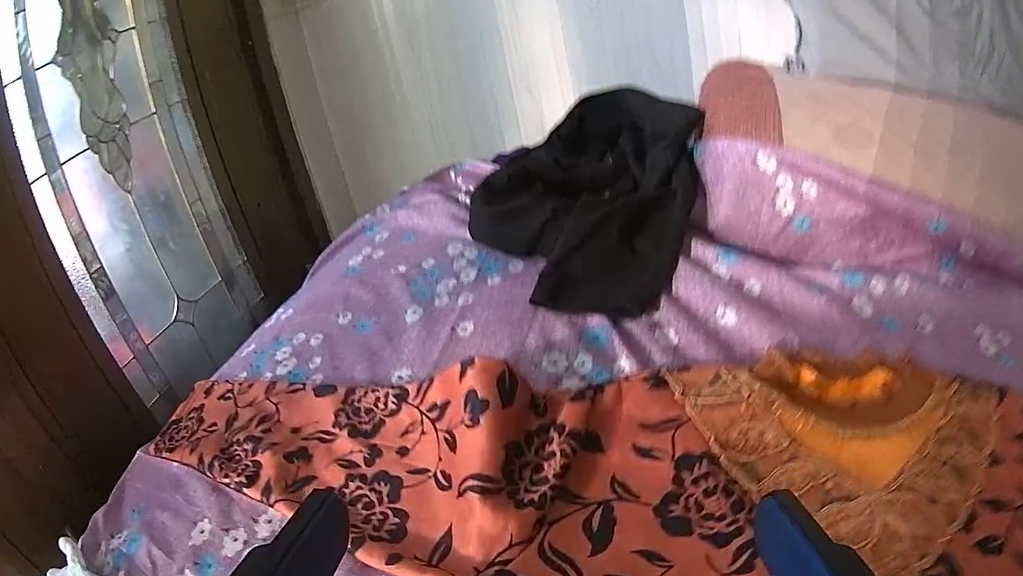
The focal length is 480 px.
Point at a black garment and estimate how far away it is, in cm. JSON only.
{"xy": [604, 197], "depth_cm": 50.2}
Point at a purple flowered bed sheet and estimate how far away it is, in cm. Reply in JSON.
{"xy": [804, 253], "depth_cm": 49.3}
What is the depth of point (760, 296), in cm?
44.3
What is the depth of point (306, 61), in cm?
84.4
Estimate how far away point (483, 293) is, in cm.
51.3
